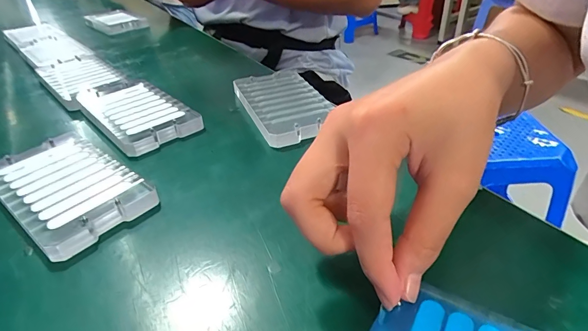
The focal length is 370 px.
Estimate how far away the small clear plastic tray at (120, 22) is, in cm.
62.4
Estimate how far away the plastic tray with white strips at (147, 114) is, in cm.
33.8
